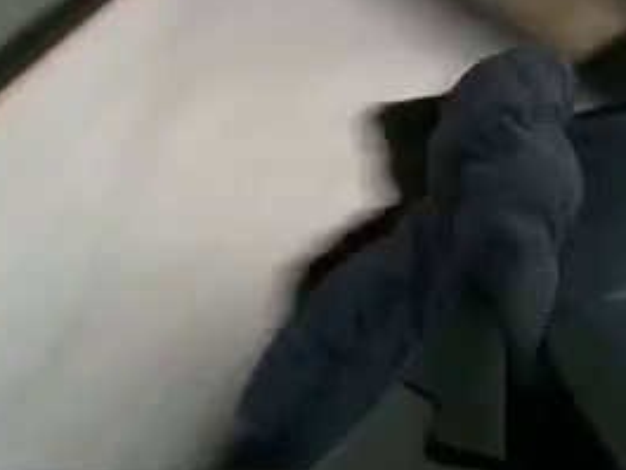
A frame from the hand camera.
The direct distance between the garment at pixel (509,199) and the spot at (459,421) works out to 4.2 cm.
The distance from the spot at (294,81) to the spot at (303,64) is 1.9 cm.
In camera coordinates, the garment at pixel (509,199) has a depth of 10.0 cm.
The camera's distance to the spot at (459,395) comes out to 7.1 cm.
Along the camera's viewing axis, the spot at (447,27) is 65.3 cm out.
